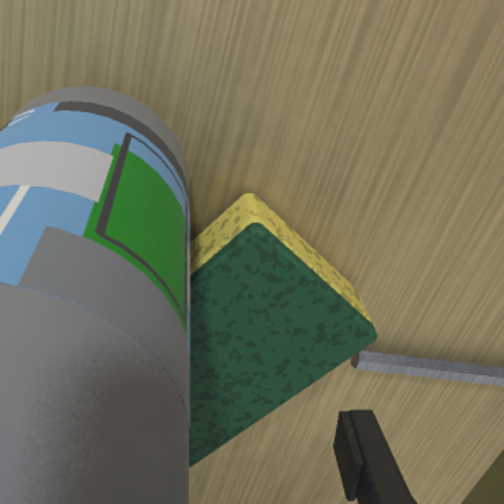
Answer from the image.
Is my end effector aligned on the sponge inside 5cm? (yes/no)
Yes.
How far is the bottle displaced sideways from the gripper fingers?
Close to 2cm left.
How far is the fingertip position from the hex key?
Around 11cm to the hex key.
